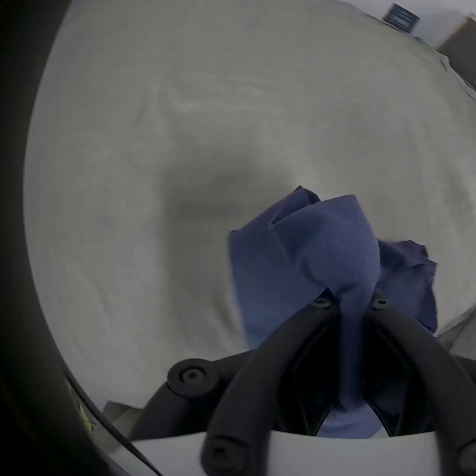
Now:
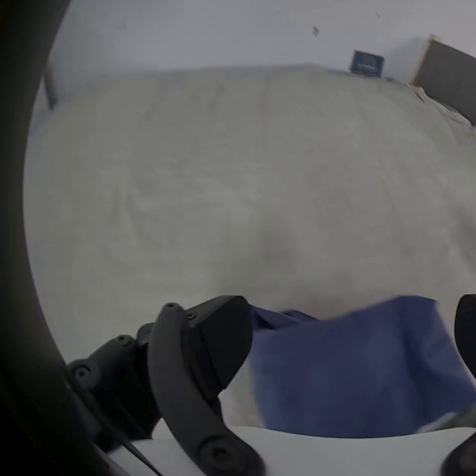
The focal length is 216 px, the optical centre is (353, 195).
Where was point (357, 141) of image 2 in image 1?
[390, 89]
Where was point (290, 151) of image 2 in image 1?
[333, 81]
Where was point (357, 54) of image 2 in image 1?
[395, 7]
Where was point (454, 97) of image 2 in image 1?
[474, 76]
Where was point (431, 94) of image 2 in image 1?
[453, 66]
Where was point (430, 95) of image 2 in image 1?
[453, 66]
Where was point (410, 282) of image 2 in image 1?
[418, 217]
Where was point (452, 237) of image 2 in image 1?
[451, 193]
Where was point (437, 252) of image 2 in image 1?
[440, 200]
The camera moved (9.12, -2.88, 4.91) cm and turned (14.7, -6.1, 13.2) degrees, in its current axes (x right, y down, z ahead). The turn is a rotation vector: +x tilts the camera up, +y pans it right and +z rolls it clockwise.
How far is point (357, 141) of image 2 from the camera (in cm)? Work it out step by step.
Match in image 1: (390, 89)
Lens distortion: too large to triangulate
Depth by eye ≈ 50.4 cm
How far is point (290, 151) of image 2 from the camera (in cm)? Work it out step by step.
Match in image 1: (333, 81)
Lens distortion: too large to triangulate
Depth by eye ≈ 41.8 cm
